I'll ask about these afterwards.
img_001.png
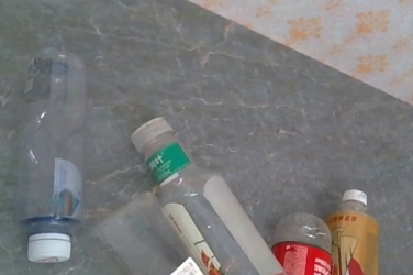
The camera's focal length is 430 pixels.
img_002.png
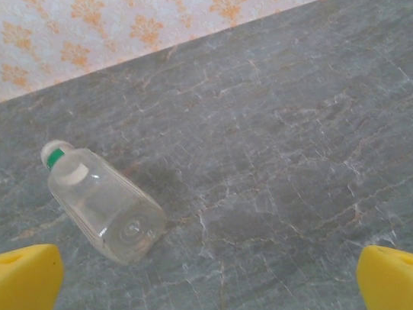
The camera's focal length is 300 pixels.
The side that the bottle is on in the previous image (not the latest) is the left.
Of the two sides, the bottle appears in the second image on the left.
